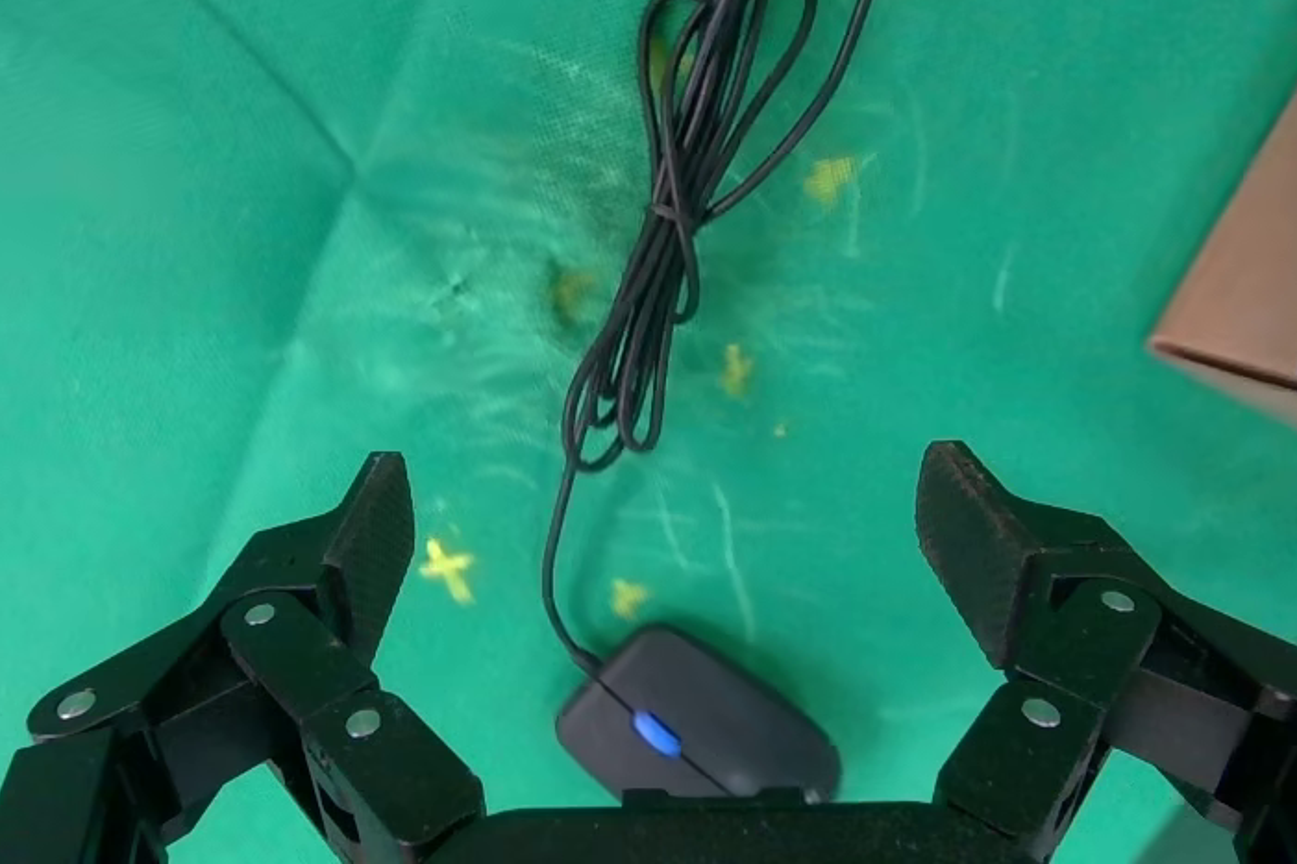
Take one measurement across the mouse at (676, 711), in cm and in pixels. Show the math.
Actual span ≈ 7.8 cm
Edges: (563, 708), (806, 715)
Span in the image = √((806 - 563)² + (715 - 708)²) = 243 px
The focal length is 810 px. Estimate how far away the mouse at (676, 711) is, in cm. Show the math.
Distance = focal length × actual span / span in the image = 810 × 7.8 / 243 = 26.0 cm
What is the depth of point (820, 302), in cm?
21.2
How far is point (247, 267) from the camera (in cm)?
17.1
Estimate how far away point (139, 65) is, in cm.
15.3
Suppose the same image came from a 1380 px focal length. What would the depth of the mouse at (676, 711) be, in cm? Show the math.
Distance = focal length × actual span / span in the image = 1380 × 7.8 / 243 = 44.3 cm
